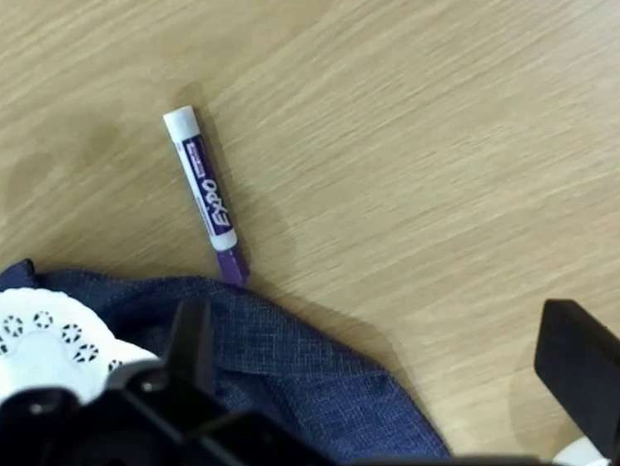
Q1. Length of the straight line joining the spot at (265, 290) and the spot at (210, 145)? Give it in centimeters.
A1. 10.5 centimeters

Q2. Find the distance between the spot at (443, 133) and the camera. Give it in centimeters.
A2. 37.2 centimeters

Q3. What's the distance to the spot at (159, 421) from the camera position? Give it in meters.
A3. 0.101 meters

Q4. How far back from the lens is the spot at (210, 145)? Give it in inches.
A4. 15.3 inches

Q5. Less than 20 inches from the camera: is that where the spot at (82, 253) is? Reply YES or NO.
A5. YES

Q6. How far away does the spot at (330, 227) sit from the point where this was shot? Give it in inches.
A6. 15.7 inches

